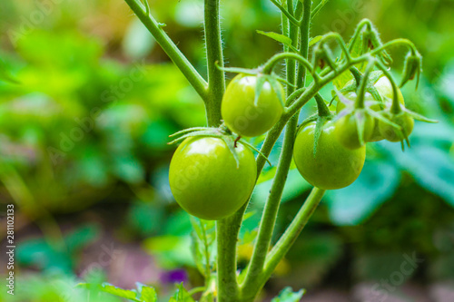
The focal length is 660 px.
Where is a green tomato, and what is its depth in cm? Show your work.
Location: (212, 177)
Opposite edges: (169, 170), (254, 185)
Span in pixels = sqrt((254 - 169)**2 + (185 - 170)**2) = 86 px
Physical span ~ 4.0 cm
Depth = focal length * physical span / span in pixels = 660 * 4.0 / 86 = 30.7 cm
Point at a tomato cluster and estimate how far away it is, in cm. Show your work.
Location: (314, 149)
Opposite edges: (169, 176), (405, 112)
Span in pixels = sqrt((405 - 169)**2 + (176 - 112)**2) = 245 px
Physical span ~ 11.1 cm
Depth = focal length * physical span / span in pixels = 660 * 11.1 / 245 = 29.9 cm
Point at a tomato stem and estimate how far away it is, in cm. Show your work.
Location: (364, 84)
Opposite edges: (357, 108), (371, 57)
Span in pixels = sqrt((371 - 357)**2 + (108 - 57)**2) = 53 px
Physical span ~ 2.2 cm
Depth = focal length * physical span / span in pixels = 660 * 2.2 / 53 = 27.4 cm
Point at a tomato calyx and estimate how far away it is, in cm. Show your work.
Location: (219, 134)
Opposite edges: (169, 135), (271, 163)
Span in pixels = sqrt((271 - 169)**2 + (163 - 135)**2) = 106 px
Physical span ~ 4.9 cm
Depth = focal length * physical span / span in pixels = 660 * 4.9 / 106 = 30.5 cm
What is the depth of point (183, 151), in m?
0.31
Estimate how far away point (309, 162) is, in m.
0.31
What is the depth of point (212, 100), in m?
0.33
